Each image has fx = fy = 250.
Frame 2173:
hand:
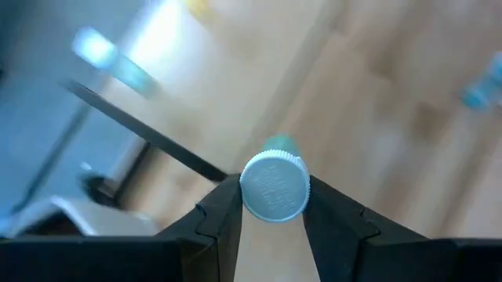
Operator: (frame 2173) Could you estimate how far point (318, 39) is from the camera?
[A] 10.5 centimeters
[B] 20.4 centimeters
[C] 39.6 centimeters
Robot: C
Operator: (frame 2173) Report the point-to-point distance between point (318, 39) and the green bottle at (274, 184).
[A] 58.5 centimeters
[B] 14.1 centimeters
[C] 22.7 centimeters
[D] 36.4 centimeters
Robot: D
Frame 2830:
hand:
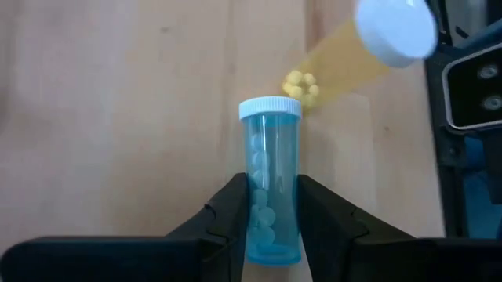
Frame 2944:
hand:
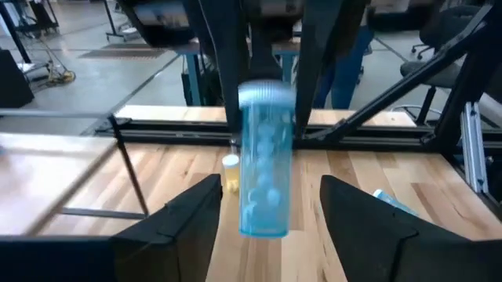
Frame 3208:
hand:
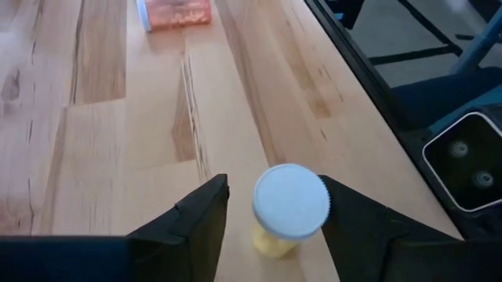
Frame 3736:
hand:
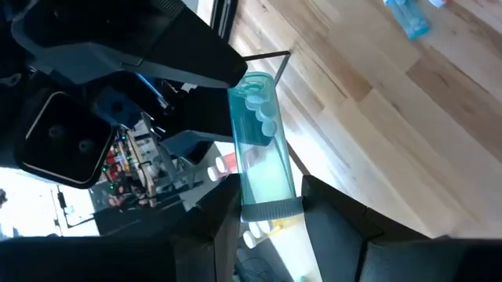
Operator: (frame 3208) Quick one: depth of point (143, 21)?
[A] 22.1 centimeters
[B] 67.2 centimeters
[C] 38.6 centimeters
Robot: A
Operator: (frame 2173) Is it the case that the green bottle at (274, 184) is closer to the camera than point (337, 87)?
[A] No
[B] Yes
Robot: B
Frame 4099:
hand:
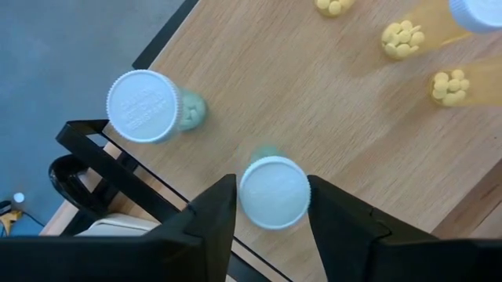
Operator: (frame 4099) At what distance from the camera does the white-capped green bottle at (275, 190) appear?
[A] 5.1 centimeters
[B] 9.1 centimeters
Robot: B
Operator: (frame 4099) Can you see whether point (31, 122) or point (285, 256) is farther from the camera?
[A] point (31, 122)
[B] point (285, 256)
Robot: A
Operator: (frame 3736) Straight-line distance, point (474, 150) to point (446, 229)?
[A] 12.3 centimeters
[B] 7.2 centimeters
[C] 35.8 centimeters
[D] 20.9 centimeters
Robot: A
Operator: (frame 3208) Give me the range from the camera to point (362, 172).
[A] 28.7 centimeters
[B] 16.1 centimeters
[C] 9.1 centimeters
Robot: B
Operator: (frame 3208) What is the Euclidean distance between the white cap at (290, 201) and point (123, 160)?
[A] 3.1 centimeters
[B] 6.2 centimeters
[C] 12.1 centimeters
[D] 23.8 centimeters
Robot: C
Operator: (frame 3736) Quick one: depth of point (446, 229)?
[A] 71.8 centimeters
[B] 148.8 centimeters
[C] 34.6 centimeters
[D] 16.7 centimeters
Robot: C
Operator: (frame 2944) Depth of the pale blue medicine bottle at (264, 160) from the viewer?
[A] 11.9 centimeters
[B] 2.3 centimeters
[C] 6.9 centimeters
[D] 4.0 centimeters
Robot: A
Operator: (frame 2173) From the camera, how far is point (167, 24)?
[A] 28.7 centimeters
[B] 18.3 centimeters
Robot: A
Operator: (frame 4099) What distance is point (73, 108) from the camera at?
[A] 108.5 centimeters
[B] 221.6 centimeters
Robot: A
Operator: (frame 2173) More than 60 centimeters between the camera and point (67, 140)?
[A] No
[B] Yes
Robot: B
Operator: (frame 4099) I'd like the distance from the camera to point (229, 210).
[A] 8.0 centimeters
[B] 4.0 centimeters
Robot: A
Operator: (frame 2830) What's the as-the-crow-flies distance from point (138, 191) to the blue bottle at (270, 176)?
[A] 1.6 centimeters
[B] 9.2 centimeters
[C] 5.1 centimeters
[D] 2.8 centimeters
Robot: C
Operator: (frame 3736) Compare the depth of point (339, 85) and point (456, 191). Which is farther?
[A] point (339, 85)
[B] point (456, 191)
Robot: A
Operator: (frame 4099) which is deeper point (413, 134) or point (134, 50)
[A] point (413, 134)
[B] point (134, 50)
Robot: B
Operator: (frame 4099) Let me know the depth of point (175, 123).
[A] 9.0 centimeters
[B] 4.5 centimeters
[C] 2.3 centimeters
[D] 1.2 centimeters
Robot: A
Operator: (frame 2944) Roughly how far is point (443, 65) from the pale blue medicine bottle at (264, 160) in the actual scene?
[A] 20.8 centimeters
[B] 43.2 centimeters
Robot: B
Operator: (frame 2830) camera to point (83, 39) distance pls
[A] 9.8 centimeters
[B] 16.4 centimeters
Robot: A
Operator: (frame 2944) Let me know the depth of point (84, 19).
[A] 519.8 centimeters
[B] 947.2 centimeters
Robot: A
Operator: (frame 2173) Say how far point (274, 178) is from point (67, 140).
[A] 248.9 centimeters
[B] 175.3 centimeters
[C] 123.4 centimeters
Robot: B
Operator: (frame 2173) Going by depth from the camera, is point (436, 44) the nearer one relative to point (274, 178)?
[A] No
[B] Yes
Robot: A
